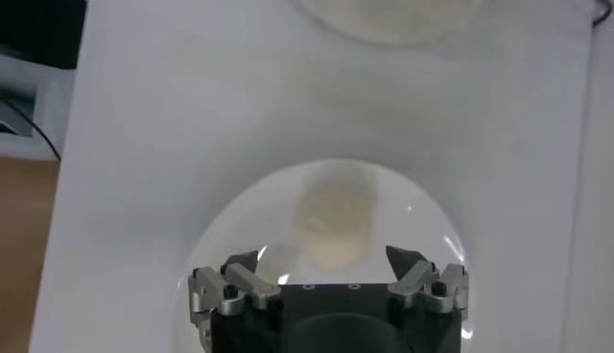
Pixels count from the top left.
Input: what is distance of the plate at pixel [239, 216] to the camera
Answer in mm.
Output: ~302 mm.
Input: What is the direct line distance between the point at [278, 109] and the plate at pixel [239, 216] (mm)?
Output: ~115 mm.
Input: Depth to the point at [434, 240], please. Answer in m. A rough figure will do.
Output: ~0.35 m.
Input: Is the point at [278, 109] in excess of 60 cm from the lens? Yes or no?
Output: No.
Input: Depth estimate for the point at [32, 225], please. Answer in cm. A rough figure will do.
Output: ~87 cm.
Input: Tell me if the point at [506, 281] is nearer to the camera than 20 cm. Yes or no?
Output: No.
